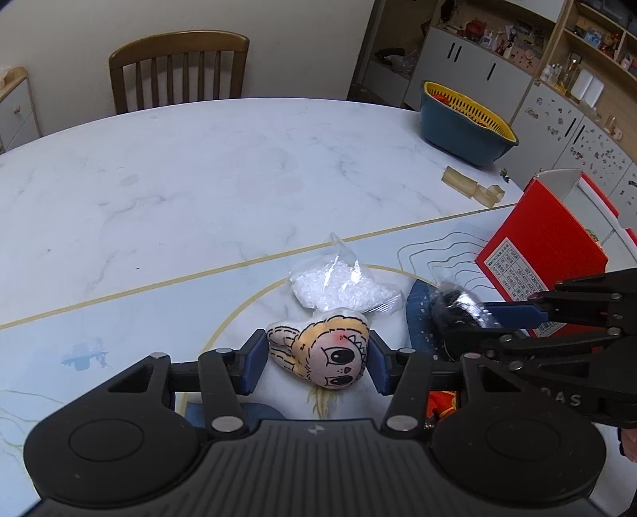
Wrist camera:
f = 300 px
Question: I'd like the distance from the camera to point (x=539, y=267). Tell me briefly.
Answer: In this image, the depth of point (x=539, y=267) is roughly 20.5 cm.

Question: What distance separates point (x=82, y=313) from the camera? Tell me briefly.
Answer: In this image, the depth of point (x=82, y=313) is roughly 15.7 cm.

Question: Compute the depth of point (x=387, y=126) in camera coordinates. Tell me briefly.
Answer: Relative to the camera, point (x=387, y=126) sits at a depth of 42.5 cm.

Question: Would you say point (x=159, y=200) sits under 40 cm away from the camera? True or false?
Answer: True.

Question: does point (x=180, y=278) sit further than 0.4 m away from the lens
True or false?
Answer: False.

